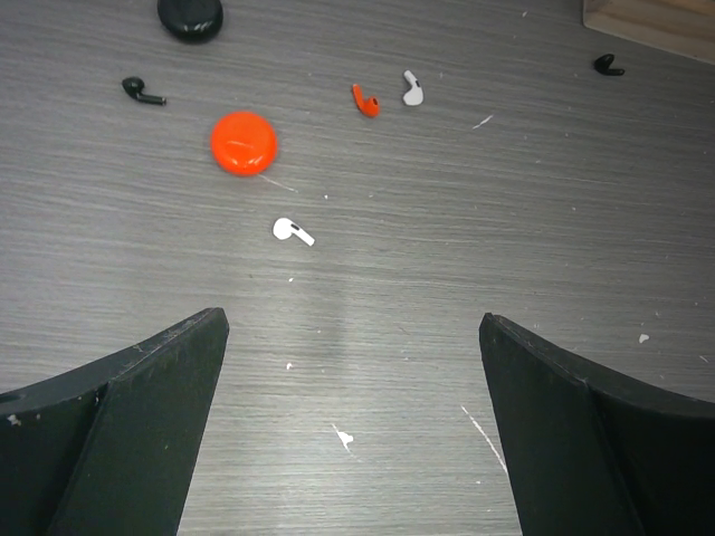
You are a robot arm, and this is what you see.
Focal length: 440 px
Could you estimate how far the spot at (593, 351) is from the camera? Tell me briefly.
Approximately 0.377 m.

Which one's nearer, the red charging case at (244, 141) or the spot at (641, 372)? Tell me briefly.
Should be the red charging case at (244, 141).

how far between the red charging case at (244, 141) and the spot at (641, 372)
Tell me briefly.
The distance is about 0.388 m.

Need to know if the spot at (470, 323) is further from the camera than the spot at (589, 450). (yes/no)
Yes.

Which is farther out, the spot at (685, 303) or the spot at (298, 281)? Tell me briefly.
I think the spot at (685, 303).

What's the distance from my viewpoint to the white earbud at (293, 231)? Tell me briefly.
0.332 m or so.

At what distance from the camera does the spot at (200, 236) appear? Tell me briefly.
About 0.330 m from the camera.

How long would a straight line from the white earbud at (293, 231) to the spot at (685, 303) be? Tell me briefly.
0.363 m or so.

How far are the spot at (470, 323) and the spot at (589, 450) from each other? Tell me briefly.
Around 0.284 m, point to point.

